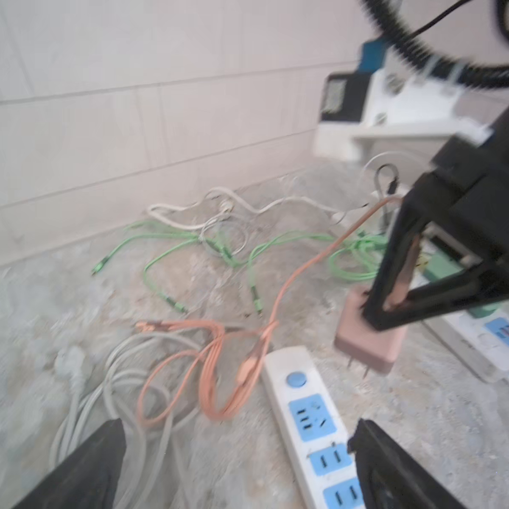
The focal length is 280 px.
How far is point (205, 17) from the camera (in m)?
0.433
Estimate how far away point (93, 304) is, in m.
0.372
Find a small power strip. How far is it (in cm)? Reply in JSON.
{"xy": [312, 428], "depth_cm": 25.4}
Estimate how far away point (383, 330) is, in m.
0.195
